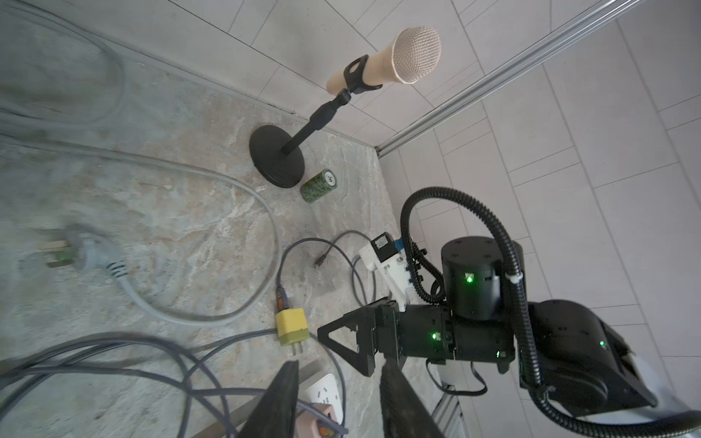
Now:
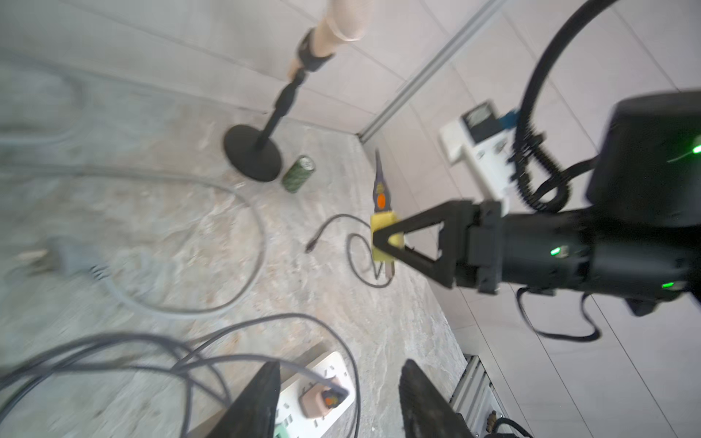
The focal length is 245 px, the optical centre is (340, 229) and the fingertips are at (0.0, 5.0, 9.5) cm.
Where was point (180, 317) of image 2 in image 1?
[188, 323]
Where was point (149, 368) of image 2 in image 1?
[152, 373]
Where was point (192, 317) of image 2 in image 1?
[199, 324]
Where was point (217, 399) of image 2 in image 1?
[214, 411]
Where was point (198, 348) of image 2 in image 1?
[201, 357]
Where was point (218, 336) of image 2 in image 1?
[222, 346]
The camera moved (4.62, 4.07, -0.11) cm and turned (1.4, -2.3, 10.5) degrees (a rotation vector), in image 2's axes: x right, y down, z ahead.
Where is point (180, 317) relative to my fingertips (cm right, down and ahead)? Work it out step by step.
Same point in image 1: (188, 323)
Lens distortion: small
Corrected for the turn = (188, 323) rotated by (-1.4, 2.3, -10.5) degrees = (219, 353)
Parallax in x = 219 − 180 = 39 px
Pixels from centre = 219 − 340 = -121 px
Depth = (focal length × move right − pixels from centre × move ahead) / parallax = (245 × 4.62 − (-121) × (-0.11)) / 39 = (1131.9 − 13.31) / 39 = 1118.59 / 39 = 28.7 cm
Right of the camera ≈ -18.7 cm
Down from the camera ≈ 9.5 cm
From the fingertips = (right, down, depth) − fingertips = (-18.7, 9.5, 28.7) − (0.0, 5.0, 9.5) = (-18.7, 4.5, 19.2) cm
Between the fingers? no
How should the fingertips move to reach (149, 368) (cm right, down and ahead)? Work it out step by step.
Same point in image 1: (152, 373)
Lens distortion: small
Corrected for the turn = (152, 373) rotated by (-1.4, 2.3, -10.5) degrees = (193, 408)
Parallax in x = 193 − 149 = 44 px
Pixels from centre = 193 − 340 = -147 px
Depth = (focal length × move right − pixels from centre × move ahead) / parallax = (245 × 4.62 − (-147) × (-0.11)) / 44 = (1131.9 − 16.17) / 44 = 1115.73 / 44 = 25.4 cm
Right of the camera ≈ -20.0 cm
Down from the camera ≈ 13.5 cm
From the fingertips = (right, down, depth) − fingertips = (-20.0, 13.5, 25.4) − (0.0, 5.0, 9.5) = (-20.0, 8.5, 15.9) cm
Between the fingers? no
